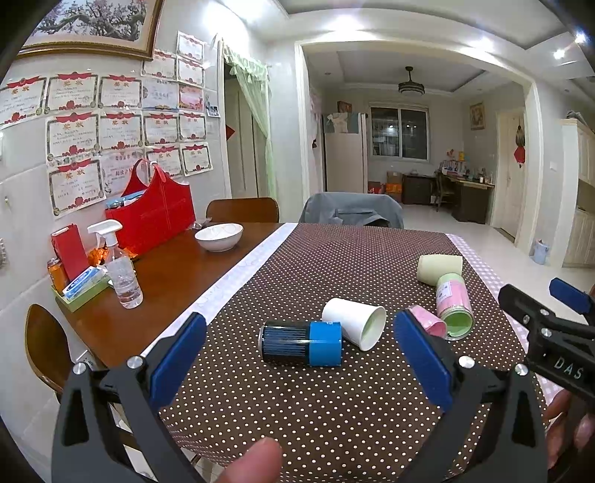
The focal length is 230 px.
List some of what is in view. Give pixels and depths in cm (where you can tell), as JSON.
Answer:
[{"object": "red bag", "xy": [156, 216], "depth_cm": 80.6}, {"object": "blue-and-black cup", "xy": [301, 344], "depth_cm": 28.3}, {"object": "short pink cup", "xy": [428, 321]}, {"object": "pale green cup", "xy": [439, 269], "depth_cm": 42.6}, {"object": "white paper cup", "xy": [353, 323], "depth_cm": 31.2}, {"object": "white bowl", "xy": [218, 237]}]

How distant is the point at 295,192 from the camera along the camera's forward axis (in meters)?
2.538

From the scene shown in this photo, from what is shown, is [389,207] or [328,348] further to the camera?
[389,207]

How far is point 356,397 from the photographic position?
24.6cm

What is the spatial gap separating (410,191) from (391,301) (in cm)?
449.0

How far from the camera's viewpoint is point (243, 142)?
2.299 m

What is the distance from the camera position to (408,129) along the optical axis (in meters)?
4.021

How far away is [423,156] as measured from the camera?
4.141m

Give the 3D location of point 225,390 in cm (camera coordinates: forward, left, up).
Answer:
(26.3, 10.2, -19.7)

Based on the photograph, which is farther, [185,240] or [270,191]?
[270,191]

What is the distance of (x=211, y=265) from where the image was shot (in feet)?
2.087

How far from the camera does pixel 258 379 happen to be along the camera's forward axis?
28.4cm

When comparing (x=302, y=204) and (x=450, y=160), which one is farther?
(x=450, y=160)

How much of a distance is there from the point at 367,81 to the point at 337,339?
4939 millimetres

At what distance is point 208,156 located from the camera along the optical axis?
1396mm

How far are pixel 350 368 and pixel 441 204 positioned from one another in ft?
15.898

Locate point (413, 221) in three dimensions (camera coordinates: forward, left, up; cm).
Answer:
(319.4, -176.3, 41.7)

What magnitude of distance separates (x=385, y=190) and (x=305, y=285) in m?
4.601
